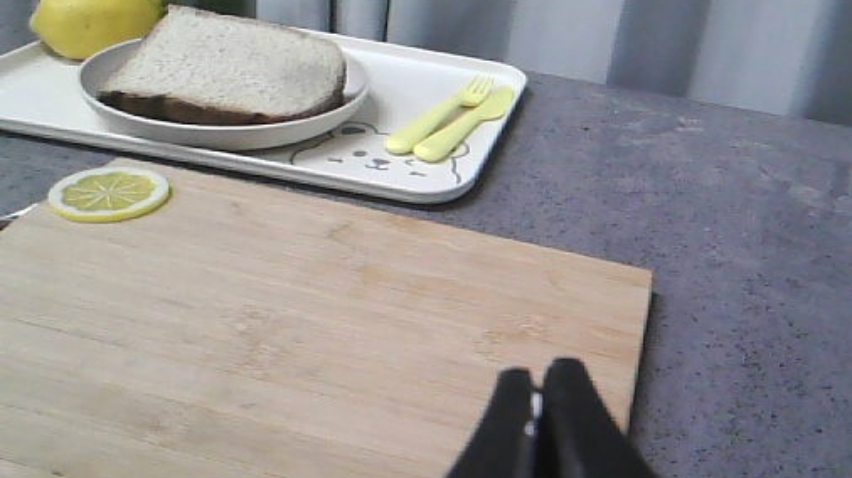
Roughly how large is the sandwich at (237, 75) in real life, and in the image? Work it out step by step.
True span ≈ 13.8 cm
Endpoints: (132, 55), (342, 95)
Span in the image = √((342 − 132)² + (95 − 55)²) = 214 px
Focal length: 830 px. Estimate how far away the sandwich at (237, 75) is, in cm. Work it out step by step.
Distance = focal length × true span / span in the image = 830 × 13.8 / 214 = 53.5 cm
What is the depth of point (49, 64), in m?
0.634
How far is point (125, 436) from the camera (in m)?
0.312
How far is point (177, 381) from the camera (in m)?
0.341
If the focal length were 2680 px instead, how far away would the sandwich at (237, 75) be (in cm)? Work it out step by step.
Distance = focal length × true span / span in the image = 2680 × 13.8 / 214 = 172.8 cm
